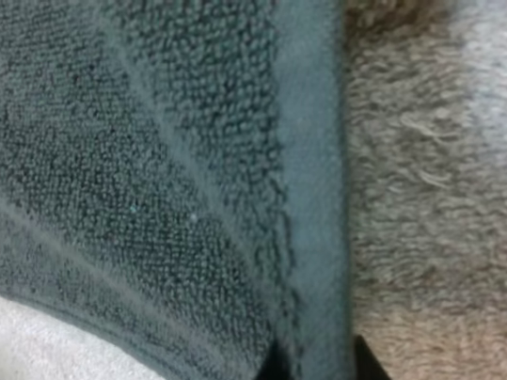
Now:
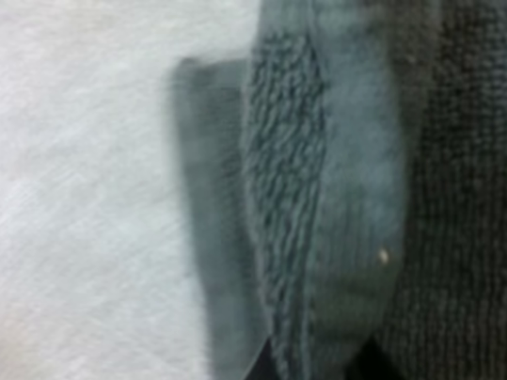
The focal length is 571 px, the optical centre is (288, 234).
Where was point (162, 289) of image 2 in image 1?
out of view
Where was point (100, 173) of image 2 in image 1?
out of view
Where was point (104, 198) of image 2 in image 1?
out of view
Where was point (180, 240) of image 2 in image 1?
out of view
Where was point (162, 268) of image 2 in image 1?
out of view
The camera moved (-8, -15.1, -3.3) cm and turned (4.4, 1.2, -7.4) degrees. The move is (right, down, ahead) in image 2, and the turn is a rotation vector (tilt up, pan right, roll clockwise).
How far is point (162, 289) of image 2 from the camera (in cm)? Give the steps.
In image 1: out of view, so can't triangulate
Estimated depth ≈ 22.5 cm
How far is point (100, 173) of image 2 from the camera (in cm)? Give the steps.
In image 1: out of view, so can't triangulate
Estimated depth ≈ 23.1 cm
